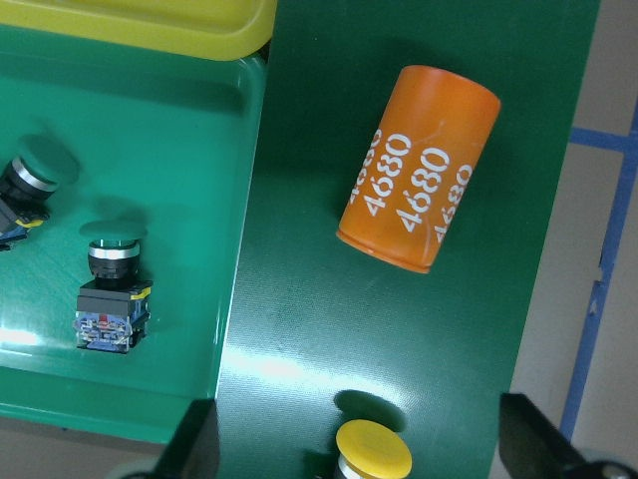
- Pulling the orange cylinder at (440, 117) toward the side edge of the photo it's closest to: right or left?
- Right.
- Does a band rising from the image's bottom edge touch the orange cylinder at (440, 117) before it touches the yellow button at (371, 448)?
- No.
